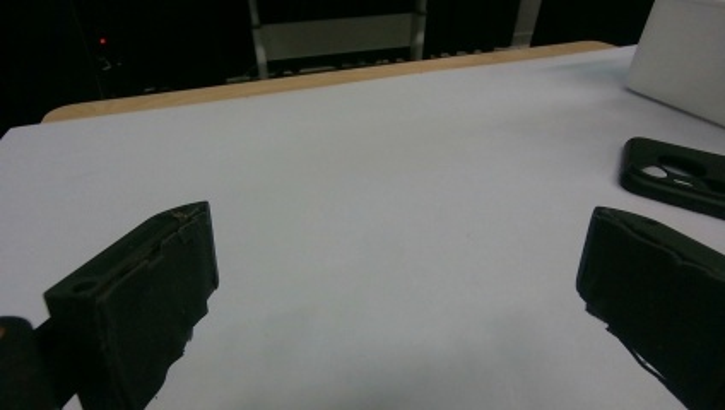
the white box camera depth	35 cm
